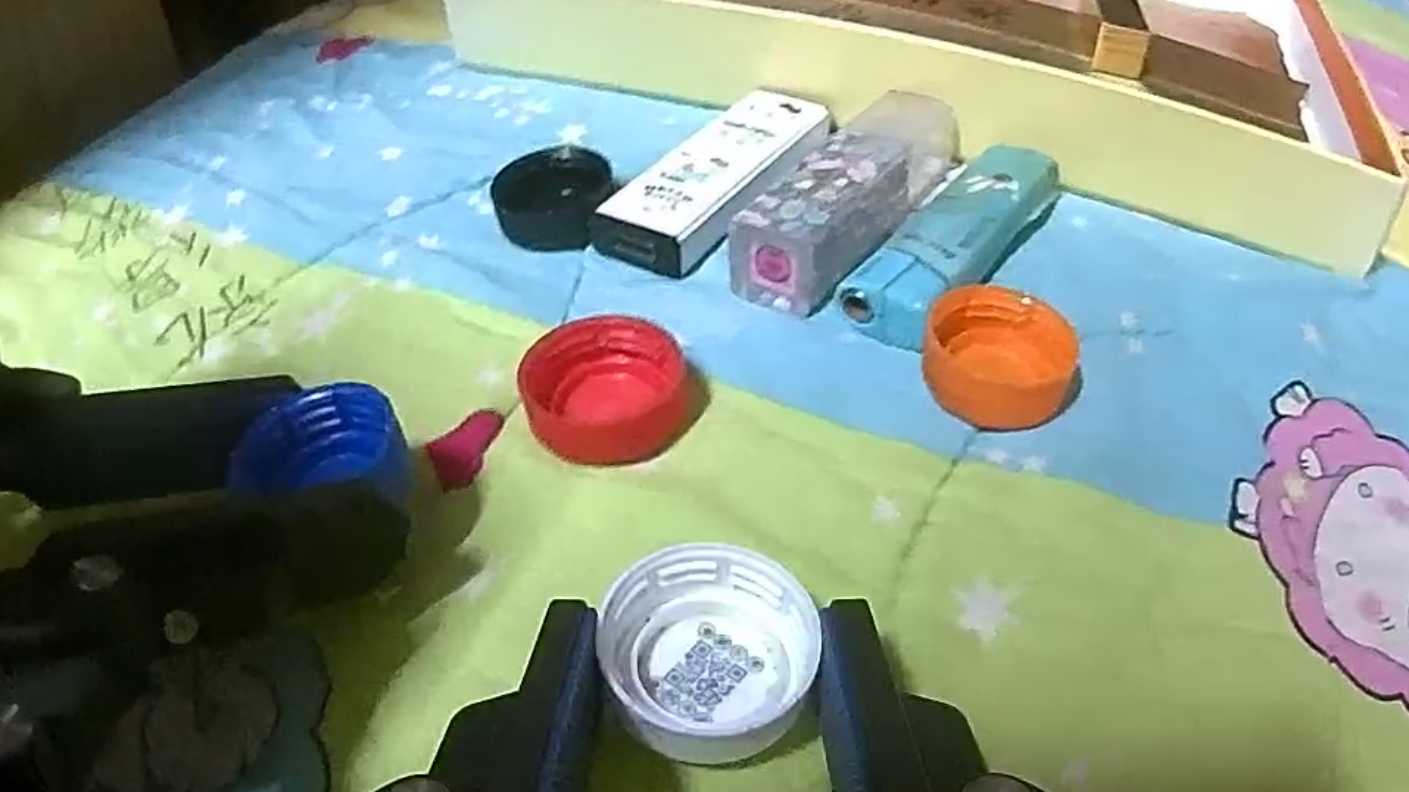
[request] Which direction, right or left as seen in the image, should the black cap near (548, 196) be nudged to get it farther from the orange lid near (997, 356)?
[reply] Left.
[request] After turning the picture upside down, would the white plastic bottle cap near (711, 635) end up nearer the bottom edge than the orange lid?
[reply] No.
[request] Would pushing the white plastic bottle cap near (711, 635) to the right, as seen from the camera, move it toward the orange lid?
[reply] Yes.
